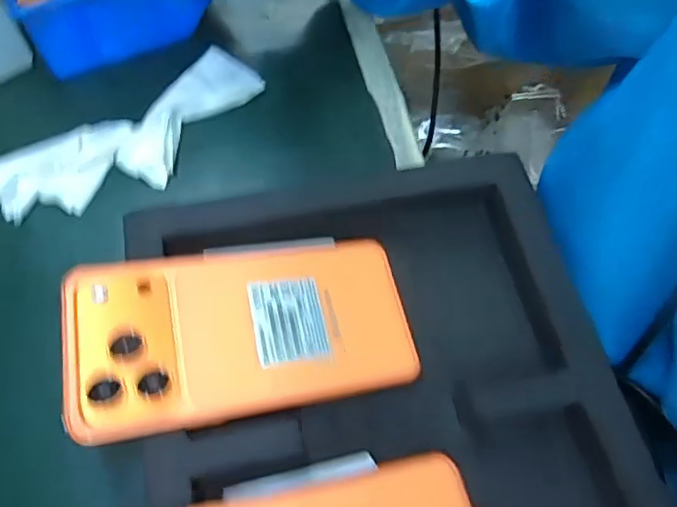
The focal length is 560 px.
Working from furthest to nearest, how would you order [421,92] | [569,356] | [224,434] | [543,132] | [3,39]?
1. [543,132]
2. [421,92]
3. [3,39]
4. [569,356]
5. [224,434]

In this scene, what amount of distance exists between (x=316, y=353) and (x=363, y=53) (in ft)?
0.73

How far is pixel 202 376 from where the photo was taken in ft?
0.83

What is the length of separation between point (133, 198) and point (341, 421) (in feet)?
0.58

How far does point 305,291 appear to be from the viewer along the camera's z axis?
0.28 metres

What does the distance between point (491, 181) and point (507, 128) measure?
0.65 m

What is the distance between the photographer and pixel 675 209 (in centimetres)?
27.2

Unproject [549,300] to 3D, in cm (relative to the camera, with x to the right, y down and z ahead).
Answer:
(10.6, 2.3, 29.5)

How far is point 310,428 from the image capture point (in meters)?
0.27

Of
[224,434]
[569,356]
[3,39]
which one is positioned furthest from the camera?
[3,39]

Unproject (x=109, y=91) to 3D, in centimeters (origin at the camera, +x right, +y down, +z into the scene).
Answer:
(-16.7, -11.8, 39.0)

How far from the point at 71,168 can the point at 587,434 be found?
1.021 feet

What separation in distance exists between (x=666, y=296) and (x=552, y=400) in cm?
7.9

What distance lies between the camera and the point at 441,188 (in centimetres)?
30.8

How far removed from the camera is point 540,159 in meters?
0.90

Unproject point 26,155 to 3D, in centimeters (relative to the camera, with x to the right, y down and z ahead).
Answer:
(-18.9, -5.9, 32.3)

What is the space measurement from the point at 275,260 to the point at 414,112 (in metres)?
0.65

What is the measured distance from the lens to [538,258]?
0.30 meters

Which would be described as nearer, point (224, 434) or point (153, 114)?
point (224, 434)

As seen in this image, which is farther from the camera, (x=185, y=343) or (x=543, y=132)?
(x=543, y=132)

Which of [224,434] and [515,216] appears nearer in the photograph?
[224,434]

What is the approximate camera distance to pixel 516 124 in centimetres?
92.0

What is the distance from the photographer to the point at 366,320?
11.31 inches
